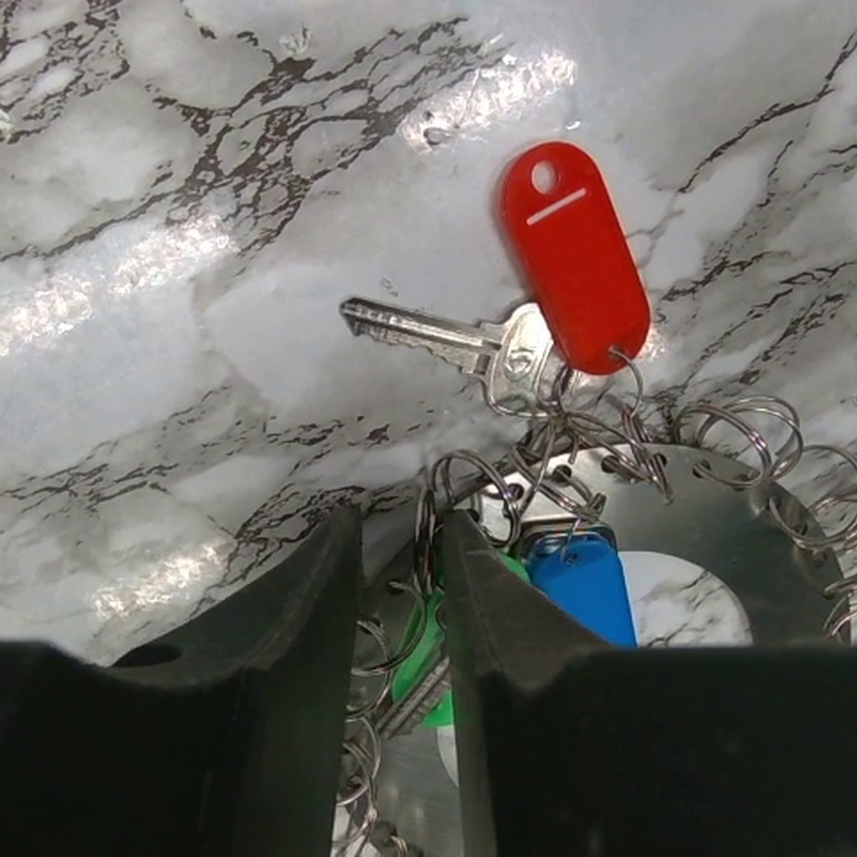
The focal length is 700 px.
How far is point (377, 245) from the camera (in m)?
0.137
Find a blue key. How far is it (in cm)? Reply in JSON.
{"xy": [577, 575], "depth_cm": 15.6}
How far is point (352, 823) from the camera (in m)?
0.178
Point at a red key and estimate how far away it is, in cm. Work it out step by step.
Pixel: (561, 224)
Edge pixels: (534, 149), (616, 368)
Size in pixels = √((616 − 534)² + (368 − 149)²) = 234 px
Physical size ≈ 4.8 cm
Distance from the camera = focal length × physical size / size in pixels = 700 × 4.8 / 234 = 14.4 cm
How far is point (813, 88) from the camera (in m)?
0.143
